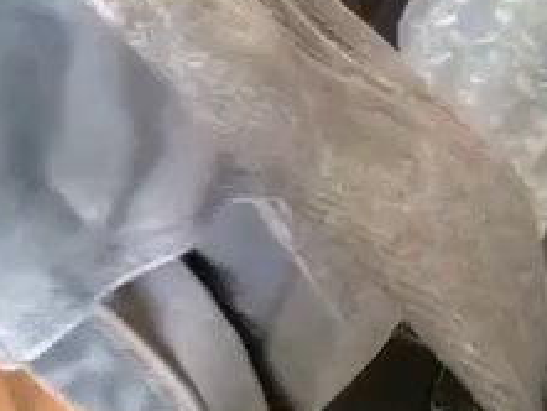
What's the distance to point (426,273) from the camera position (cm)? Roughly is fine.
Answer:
8 centimeters
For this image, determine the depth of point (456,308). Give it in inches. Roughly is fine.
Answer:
3 inches
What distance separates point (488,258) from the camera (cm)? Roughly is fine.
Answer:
8 centimeters
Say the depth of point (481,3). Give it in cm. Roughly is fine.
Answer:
256 centimeters
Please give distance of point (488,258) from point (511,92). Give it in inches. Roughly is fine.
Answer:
102 inches
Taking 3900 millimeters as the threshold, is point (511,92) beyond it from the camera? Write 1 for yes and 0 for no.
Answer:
0
